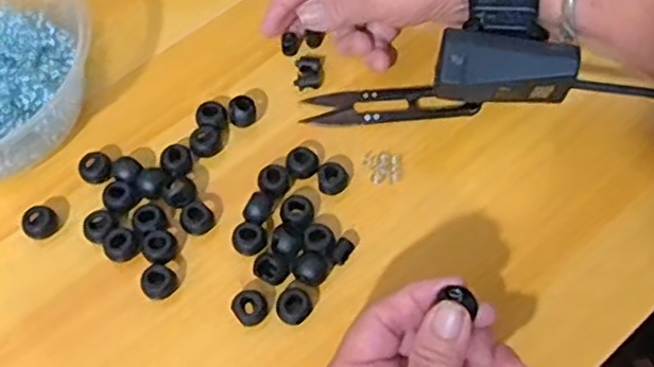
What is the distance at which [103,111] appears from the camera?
1.314ft

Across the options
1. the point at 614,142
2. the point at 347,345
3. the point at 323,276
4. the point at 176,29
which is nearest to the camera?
the point at 347,345

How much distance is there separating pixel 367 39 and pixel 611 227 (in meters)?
0.166

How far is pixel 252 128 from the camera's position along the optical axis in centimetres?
39.2

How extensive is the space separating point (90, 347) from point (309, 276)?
0.366 feet

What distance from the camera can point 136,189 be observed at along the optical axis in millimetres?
366

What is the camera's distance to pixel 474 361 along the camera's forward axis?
288mm

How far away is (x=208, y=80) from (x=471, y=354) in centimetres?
21.9

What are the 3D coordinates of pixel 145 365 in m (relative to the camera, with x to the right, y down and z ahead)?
(-0.087, 0.087, 0.335)

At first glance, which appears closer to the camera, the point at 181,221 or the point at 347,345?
the point at 347,345

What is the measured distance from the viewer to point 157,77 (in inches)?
16.10

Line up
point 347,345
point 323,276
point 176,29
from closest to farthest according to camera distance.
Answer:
point 347,345 < point 323,276 < point 176,29

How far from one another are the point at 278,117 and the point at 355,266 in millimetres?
99

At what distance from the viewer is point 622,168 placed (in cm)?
37.2

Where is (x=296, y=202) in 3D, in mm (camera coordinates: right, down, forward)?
(-16, 10, 364)

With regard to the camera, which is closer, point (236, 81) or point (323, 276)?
point (323, 276)

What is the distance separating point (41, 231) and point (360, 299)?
0.166 m

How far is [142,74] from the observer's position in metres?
0.411

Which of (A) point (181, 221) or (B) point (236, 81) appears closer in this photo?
(A) point (181, 221)

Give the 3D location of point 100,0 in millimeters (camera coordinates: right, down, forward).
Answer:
(-142, -115, 437)

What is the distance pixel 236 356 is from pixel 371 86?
0.554ft

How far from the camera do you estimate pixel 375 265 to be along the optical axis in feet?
1.161

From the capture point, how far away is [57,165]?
0.387 meters
